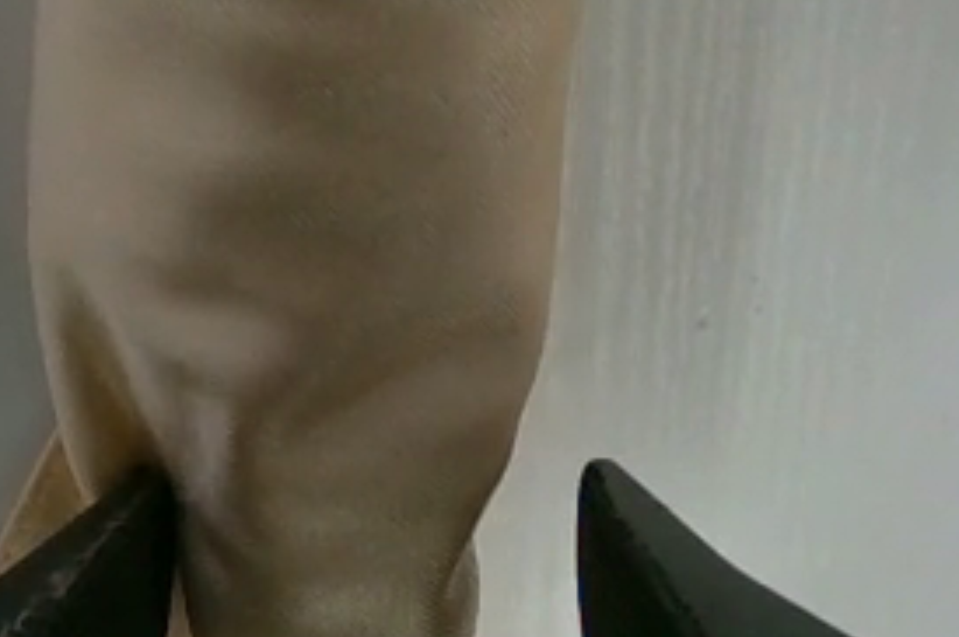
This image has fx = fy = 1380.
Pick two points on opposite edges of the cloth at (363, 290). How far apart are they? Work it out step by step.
Physical size ≈ 5.0 cm
Edges: (34, 267), (547, 303)
Size in pixels = √((547 - 34)² + (303 - 267)²) = 514 px
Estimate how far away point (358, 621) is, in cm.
13.8
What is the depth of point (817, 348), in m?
0.178
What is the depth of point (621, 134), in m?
0.153
